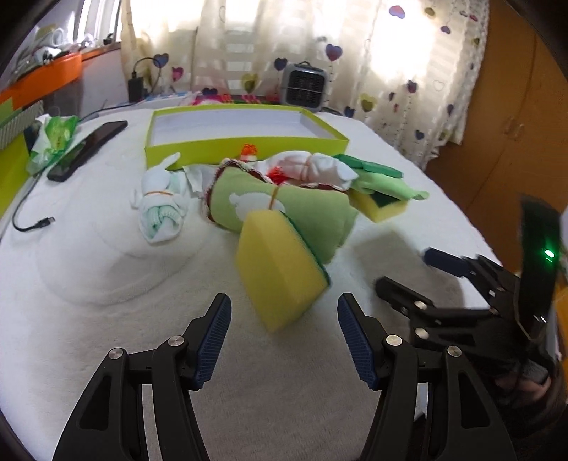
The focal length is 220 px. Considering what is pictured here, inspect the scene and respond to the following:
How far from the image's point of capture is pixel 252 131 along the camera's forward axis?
0.316 metres

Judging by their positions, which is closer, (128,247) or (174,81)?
(128,247)

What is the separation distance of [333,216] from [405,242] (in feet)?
0.427

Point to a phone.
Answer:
[89, 149]

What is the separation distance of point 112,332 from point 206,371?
88mm

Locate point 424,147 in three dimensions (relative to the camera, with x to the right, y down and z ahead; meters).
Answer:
(0.636, -0.423, 0.775)

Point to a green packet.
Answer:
(53, 142)

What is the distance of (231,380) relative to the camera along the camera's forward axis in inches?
4.14

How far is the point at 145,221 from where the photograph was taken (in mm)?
140

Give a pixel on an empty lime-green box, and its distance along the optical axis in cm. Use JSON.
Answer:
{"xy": [241, 131], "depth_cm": 30.8}

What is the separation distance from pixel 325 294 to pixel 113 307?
0.154 m

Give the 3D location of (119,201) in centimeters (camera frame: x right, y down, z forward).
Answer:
(-16.6, -4.0, 17.4)

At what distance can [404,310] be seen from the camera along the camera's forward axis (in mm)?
132

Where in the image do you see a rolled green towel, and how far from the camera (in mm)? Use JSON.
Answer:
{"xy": [288, 209], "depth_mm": 146}

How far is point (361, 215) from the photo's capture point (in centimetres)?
23.1

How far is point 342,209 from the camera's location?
143 millimetres

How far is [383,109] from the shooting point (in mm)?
691

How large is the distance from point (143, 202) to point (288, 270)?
0.127m

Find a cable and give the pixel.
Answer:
(44, 223)

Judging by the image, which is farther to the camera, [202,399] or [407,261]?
[407,261]

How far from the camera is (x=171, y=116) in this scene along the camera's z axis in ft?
0.907

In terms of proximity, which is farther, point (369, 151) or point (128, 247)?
point (369, 151)
